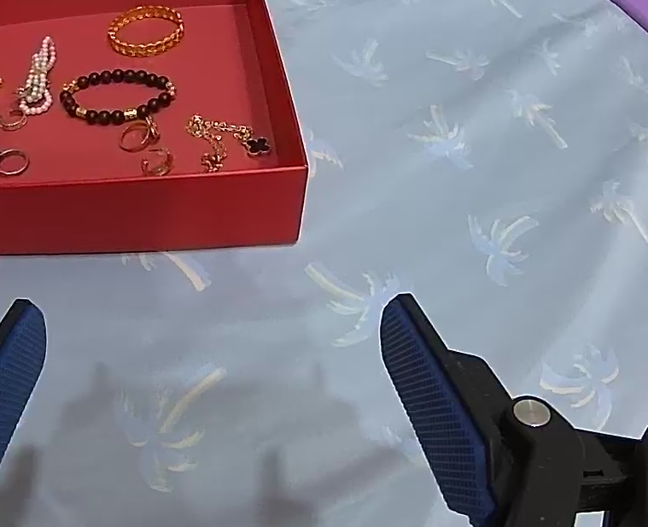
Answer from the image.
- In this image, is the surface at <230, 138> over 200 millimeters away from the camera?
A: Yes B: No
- A
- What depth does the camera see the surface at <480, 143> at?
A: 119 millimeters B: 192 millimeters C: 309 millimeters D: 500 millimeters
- C
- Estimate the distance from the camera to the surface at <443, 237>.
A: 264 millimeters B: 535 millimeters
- A
